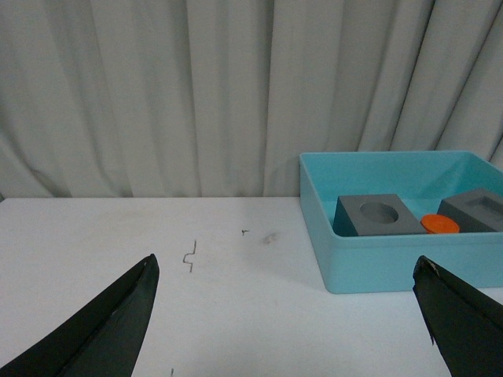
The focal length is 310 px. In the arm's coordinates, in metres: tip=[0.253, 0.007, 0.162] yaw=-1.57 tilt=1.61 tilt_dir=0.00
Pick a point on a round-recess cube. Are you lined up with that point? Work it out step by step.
Round-recess cube: pixel (379, 214)
Going straight down, the gripper lands: below the image
Offset right in the image ≈ 0.176 m
Offset up in the image ≈ 0.293 m
Image right, in the arm's axes = (cos(yaw), sin(yaw)) = (cos(-1.57), sin(-1.57)) = (0.001, -1.000)
Image up, in the arm's axes = (-sin(yaw), cos(yaw)) = (1.000, 0.001)
Move = offset right × image right + offset up × image up = 0.176 × (0.001, -1.000) + 0.293 × (1.000, 0.001) = (0.293, -0.176) m
Target = tip + move = (0.253, 0.007) + (0.293, -0.176) = (0.546, -0.169) m
Length of the move = √(0.293² + (-0.176)²) = 0.342 m
Lined up (within 0.02 m)? 0.342 ≥ 0.02, so no
